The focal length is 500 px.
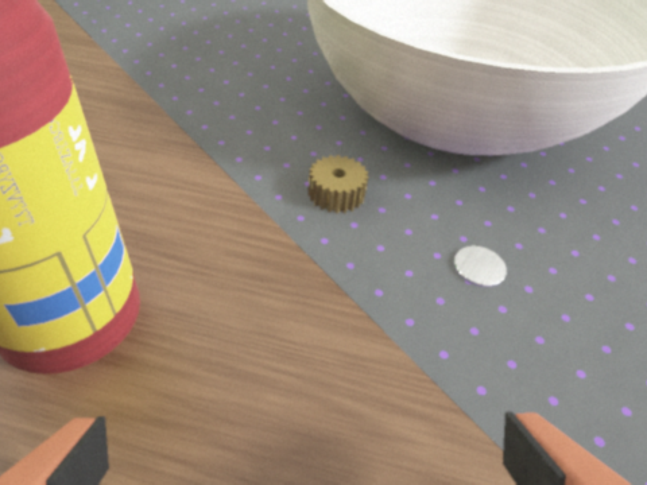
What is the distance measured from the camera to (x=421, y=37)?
331 millimetres

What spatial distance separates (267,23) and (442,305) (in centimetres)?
26.5

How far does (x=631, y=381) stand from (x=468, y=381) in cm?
6.0

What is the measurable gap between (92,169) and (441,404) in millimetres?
135

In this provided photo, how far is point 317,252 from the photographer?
21.6 centimetres

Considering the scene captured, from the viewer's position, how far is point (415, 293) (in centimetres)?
20.5

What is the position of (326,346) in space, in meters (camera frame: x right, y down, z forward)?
(0.001, 0.039, 0.184)

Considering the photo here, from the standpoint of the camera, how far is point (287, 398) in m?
0.169

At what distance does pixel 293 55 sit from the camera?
0.336 meters

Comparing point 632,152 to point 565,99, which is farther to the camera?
point 632,152

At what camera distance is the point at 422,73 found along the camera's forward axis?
0.652 feet

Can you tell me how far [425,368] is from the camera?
181 millimetres

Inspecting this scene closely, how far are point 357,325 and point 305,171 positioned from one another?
0.094m

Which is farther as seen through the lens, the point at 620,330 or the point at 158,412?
the point at 620,330

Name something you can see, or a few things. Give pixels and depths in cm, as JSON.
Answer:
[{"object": "gear", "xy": [337, 183], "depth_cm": 22.8}, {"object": "coin", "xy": [480, 266], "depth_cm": 21.5}, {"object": "bowl", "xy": [498, 92], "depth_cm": 19.4}]

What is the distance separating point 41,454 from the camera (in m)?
0.109

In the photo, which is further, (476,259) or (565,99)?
(476,259)

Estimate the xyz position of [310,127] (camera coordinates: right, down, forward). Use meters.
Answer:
(-0.007, -0.065, 0.280)
